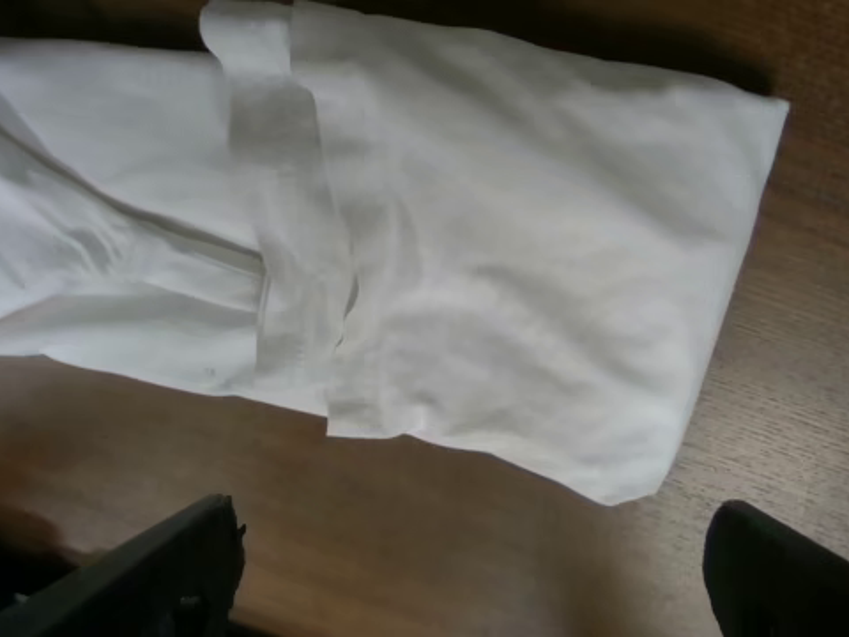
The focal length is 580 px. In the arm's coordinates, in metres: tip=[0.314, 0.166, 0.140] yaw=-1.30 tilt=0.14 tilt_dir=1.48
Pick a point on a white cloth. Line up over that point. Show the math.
White cloth: pixel (483, 191)
Going straight down, the gripper lands at: (521, 286)
Error right in the picture ≈ -0.014 m
Error up in the picture ≈ 0.034 m
Picture right, in the arm's axes = (cos(yaw), sin(yaw)) = (cos(-1.30), sin(-1.30)) = (0.267, -0.964)
Picture up, in the arm's axes = (-sin(yaw), cos(yaw)) = (0.964, 0.267)
Move = error right × picture right + error up × picture up = -0.014 × (0.267, -0.964) + 0.034 × (0.964, 0.267) = (0.029, 0.023) m
Target = tip + move = (0.314, 0.166) + (0.029, 0.023) = (0.343, 0.189) m
Length of the move = √(0.029² + 0.023²) = 0.037 m
Lined up to begin with (within 0.02 m)? 0.037 ≥ 0.02, so no
